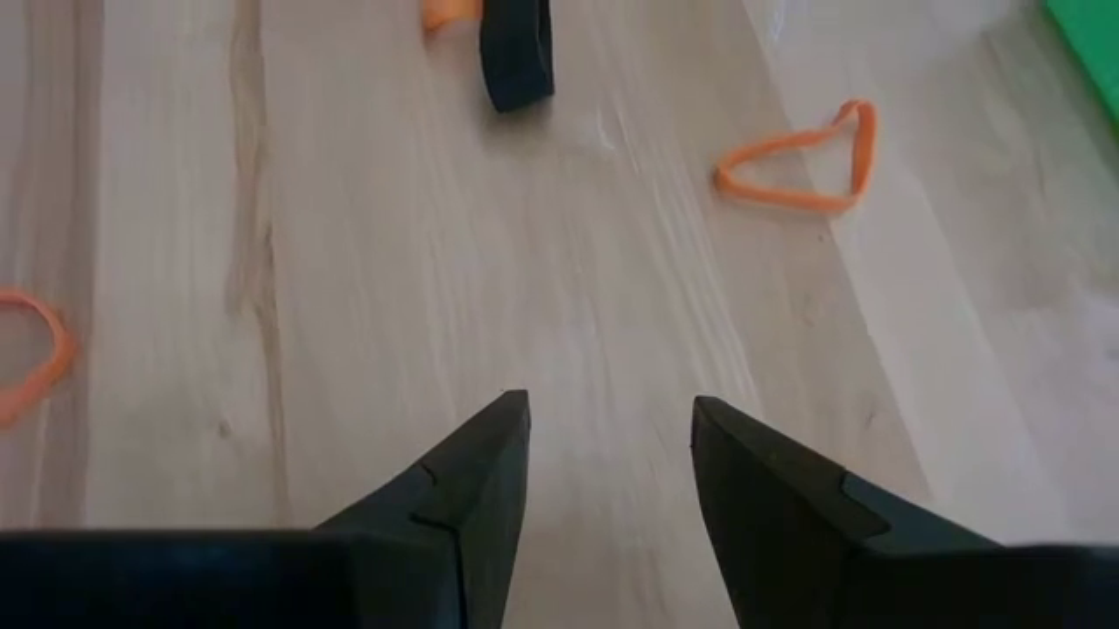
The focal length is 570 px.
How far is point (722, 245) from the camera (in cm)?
19.5
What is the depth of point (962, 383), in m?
0.193
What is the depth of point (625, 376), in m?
0.174
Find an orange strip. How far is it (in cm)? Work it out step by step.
Pixel: (801, 200)
Edges: (791, 135), (823, 213)
Size in the image = √((823 − 791)² + (213 − 135)²) = 84 px
True size ≈ 3.3 cm
Distance = focal length × true size / size in the image = 570 × 3.3 / 84 = 22.4 cm
